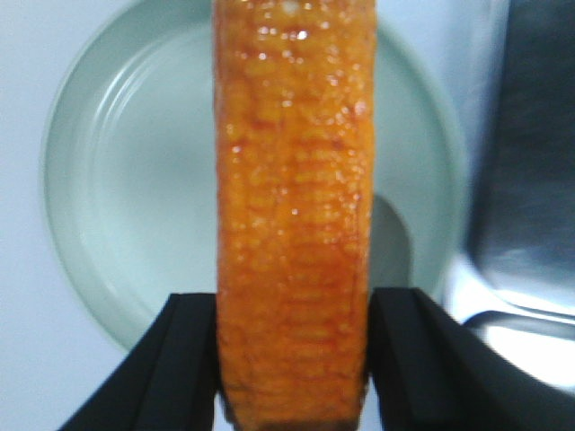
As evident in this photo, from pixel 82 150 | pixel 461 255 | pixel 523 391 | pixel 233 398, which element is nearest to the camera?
pixel 523 391

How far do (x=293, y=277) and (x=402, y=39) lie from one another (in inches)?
5.26

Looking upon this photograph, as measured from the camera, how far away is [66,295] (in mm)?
250

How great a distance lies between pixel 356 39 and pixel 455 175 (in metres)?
0.107

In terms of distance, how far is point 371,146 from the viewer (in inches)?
3.68

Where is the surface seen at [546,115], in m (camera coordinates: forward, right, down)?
(0.165, 0.097, -0.033)

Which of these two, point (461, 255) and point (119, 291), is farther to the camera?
point (119, 291)

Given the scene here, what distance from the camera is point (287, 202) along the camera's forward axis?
8.8cm

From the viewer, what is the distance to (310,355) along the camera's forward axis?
0.092 metres

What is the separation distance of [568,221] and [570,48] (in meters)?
0.063

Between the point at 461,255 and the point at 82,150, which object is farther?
the point at 82,150

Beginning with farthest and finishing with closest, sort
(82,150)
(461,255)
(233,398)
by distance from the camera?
(82,150)
(461,255)
(233,398)

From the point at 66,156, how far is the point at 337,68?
0.182 meters

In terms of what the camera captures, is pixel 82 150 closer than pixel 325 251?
No

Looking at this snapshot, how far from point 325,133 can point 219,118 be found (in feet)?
0.073

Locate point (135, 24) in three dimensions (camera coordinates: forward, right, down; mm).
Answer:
(211, -71, -85)

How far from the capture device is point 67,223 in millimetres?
224

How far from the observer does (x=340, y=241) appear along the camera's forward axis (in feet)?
0.297

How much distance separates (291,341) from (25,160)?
0.738ft

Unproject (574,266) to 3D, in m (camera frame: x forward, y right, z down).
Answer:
(0.164, 0.106, 0.022)

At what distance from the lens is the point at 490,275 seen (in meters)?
0.170

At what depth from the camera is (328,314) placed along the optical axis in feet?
0.300

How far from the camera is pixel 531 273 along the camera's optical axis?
167 millimetres
